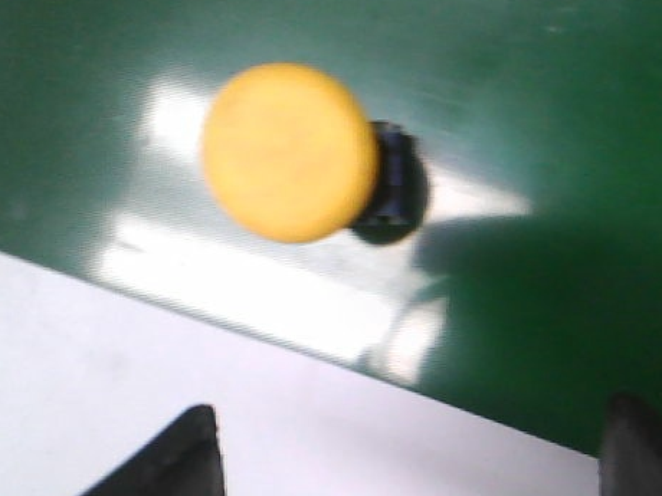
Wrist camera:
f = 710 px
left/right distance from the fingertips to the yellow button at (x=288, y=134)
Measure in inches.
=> 1.1 in to the left
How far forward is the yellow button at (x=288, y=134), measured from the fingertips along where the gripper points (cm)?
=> ~4.4 cm
